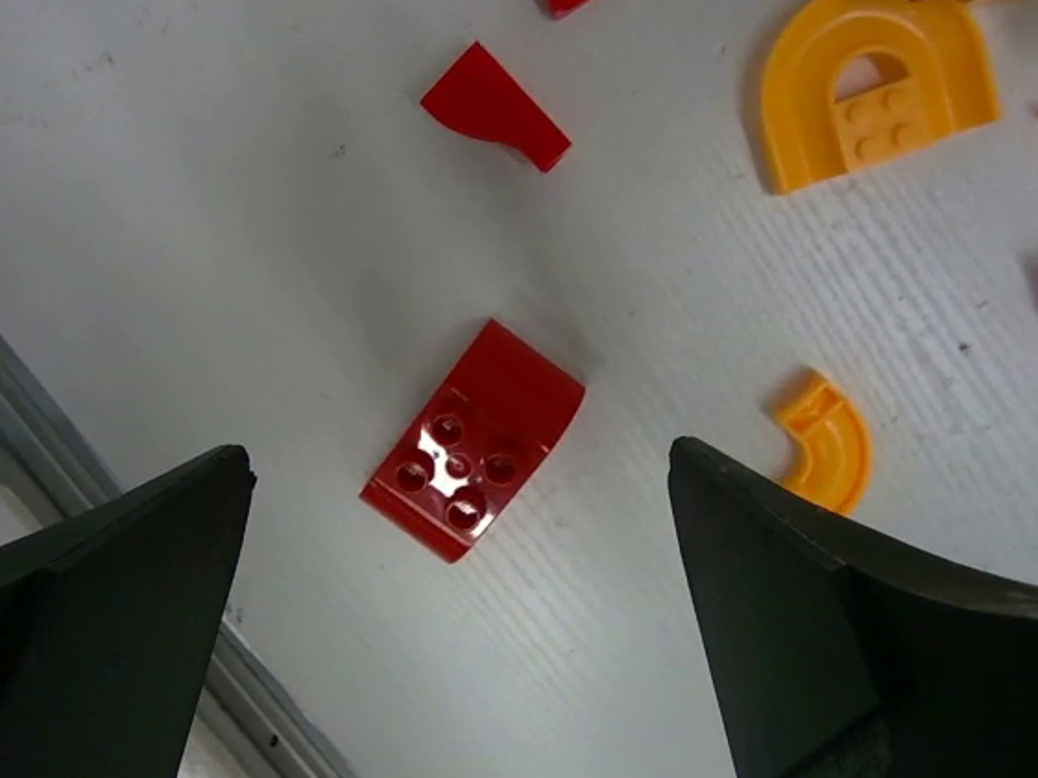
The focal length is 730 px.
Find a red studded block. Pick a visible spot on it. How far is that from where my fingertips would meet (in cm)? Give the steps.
Where the fingertips would meet: pixel (458, 456), depth ≈ 14.9 cm
Red studded block: pixel (494, 420), depth ≈ 18.4 cm
Ahead = object depth - fingertip depth = 18.4 - 14.9 = 3.5 cm
Right of the fingertips ≈ 0.8 cm
Down from the fingertips ≈ -0.5 cm
Distance = sqrt(ahead^2 + right^2 + down^2) = sqrt(3.5^2 + 0.8^2 + (-0.5)^2) = 3.6 cm
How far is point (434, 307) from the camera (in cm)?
19.2
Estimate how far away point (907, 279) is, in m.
0.17
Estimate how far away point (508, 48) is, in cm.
17.4
